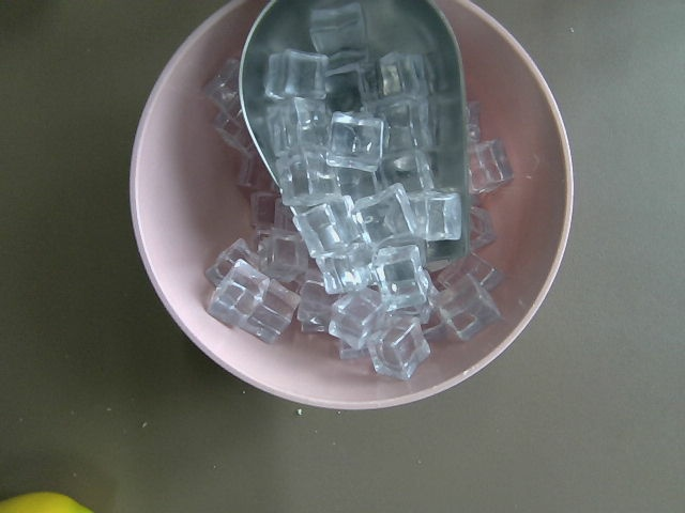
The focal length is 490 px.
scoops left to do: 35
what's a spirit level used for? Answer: it's used to check whether a surface is perfectly horizontal or vertical.
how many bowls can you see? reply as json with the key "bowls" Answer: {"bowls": 1}
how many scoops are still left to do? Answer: there are 35 scoops left to do.
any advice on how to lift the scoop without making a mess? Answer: keep it level and lift slowly
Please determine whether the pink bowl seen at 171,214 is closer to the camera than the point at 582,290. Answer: yes
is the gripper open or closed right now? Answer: i can't tell, since no gripper fingers are visible in the photo.
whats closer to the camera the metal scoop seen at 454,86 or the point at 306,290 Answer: the metal scoop seen at 454,86
